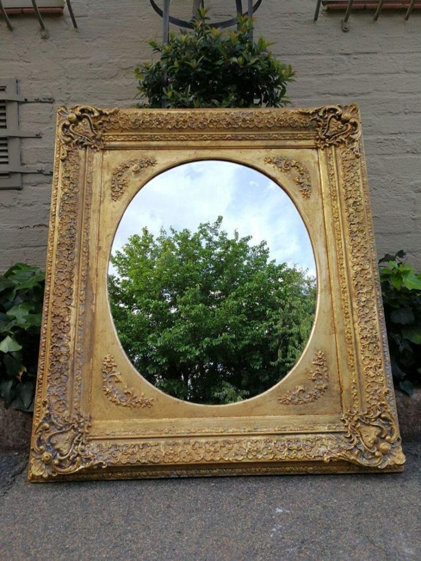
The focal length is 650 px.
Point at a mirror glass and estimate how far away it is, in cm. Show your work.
Position in the image: (213, 283)
Edges: (205, 160), (218, 404)
Size in the image = √((218 − 205)² + (404 − 160)²) = 244 px
True size ≈ 59.0 cm
Distance = focal length × true size ÷ size in the image = 650 × 59.0 ÷ 244 = 157.2 cm
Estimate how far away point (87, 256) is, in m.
1.591
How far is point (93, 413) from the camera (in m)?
1.487
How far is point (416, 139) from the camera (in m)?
2.204
